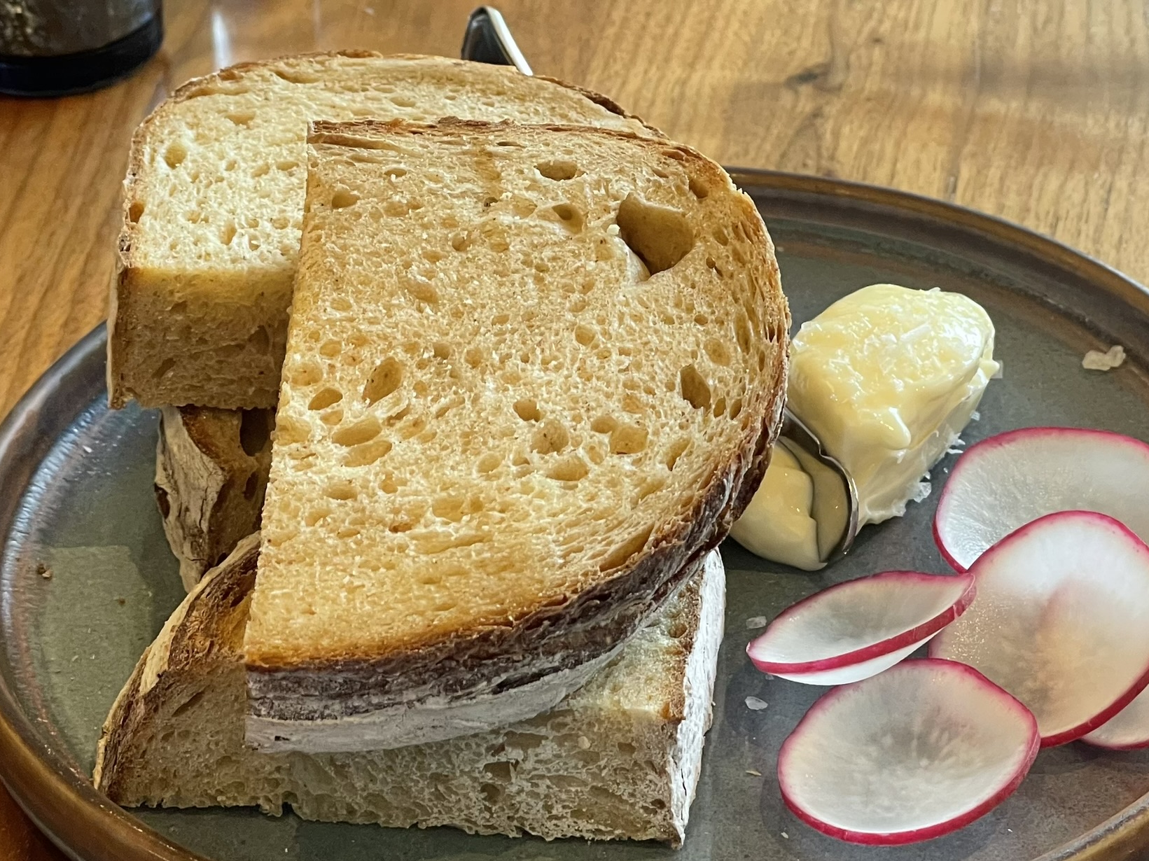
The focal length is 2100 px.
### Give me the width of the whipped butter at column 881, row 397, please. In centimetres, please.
3.6 cm.

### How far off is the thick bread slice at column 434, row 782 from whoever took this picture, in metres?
0.331 m.

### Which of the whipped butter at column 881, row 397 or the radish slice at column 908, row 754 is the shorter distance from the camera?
The radish slice.

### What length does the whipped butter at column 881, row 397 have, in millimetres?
62 mm.

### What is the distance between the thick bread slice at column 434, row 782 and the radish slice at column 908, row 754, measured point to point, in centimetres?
7.7 cm.

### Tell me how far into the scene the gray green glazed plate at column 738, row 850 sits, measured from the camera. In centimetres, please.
33.3 cm.

